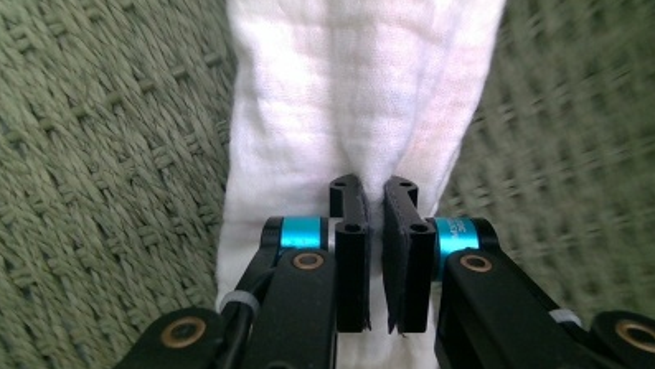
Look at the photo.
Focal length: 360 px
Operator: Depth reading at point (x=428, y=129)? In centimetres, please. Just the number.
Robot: 9.8
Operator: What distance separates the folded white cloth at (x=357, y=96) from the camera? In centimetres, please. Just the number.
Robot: 9.2
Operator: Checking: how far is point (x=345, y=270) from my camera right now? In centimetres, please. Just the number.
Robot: 7.8
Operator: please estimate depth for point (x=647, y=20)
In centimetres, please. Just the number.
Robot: 11.1
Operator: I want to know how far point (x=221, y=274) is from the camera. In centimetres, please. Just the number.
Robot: 10.5
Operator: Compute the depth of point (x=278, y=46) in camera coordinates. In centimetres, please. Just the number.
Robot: 8.9
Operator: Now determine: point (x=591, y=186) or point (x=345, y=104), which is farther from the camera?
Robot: point (x=591, y=186)
